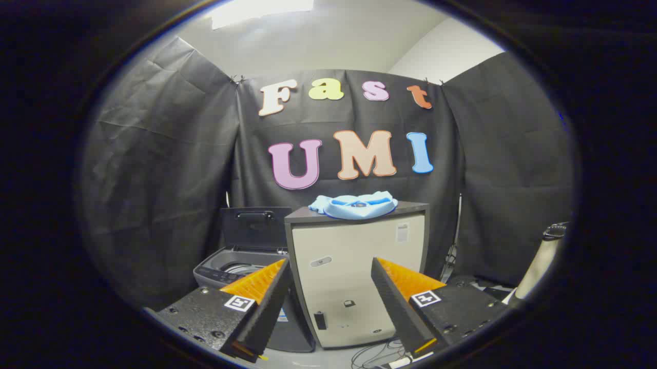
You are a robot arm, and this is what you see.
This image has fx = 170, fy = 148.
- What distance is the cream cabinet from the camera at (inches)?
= 14.7
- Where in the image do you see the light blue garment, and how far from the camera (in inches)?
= x=354, y=205, 16.0 inches
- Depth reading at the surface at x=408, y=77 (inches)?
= 34.9
